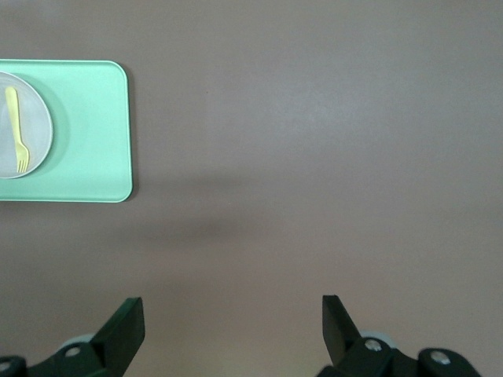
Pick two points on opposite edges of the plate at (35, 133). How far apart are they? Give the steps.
True size ≈ 17.3 cm
Opposite edges: (26, 82), (26, 173)
Apparent size = 173 − 82 = 91 px
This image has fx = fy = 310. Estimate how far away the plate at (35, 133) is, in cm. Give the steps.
Distance = focal length × true size / apparent size = 310 × 17.3 / 91 = 58.9 cm
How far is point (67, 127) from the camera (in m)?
0.581
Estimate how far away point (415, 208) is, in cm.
59.2
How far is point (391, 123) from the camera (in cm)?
56.7
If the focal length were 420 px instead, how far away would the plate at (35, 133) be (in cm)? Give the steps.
Distance = focal length × true size / apparent size = 420 × 17.3 / 91 = 79.8 cm
